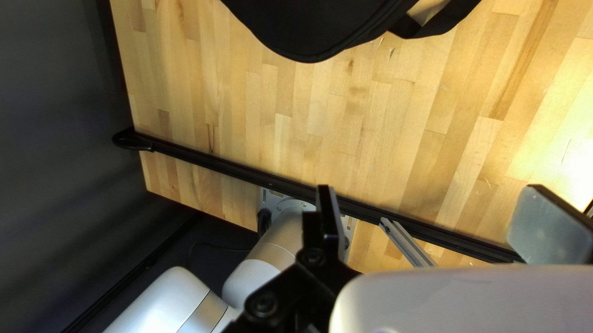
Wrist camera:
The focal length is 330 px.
From where this photo was taken, how far away is the point at 383,315? Give it in centimeters.
7.0 centimeters
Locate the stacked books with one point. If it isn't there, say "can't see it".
can't see it
depth check: the backpack at pixel 315,28 vs the point at 430,87, which is farther
If it isn't there, say "can't see it".
the point at 430,87
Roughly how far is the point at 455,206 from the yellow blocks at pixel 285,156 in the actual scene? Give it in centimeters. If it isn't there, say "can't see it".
can't see it
Is it the point at 121,246 or the point at 571,101 that's farther from the camera?
the point at 121,246
